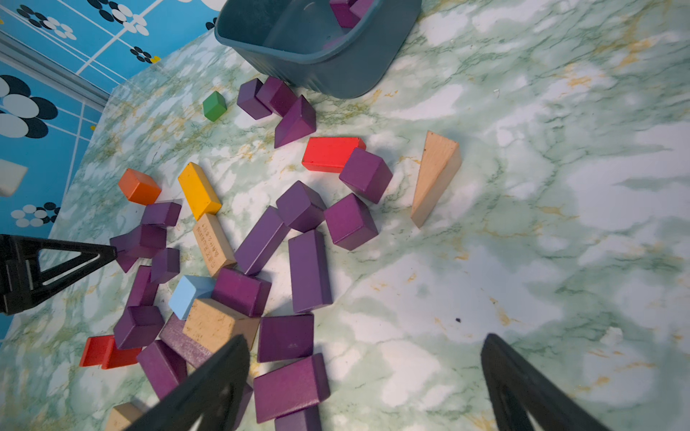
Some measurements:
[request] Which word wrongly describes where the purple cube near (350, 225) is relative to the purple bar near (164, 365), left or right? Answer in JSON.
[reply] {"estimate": "left"}
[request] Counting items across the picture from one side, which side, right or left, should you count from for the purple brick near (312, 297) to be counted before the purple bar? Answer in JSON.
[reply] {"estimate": "right"}
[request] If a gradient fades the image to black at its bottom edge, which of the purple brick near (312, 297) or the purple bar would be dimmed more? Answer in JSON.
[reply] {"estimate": "the purple bar"}
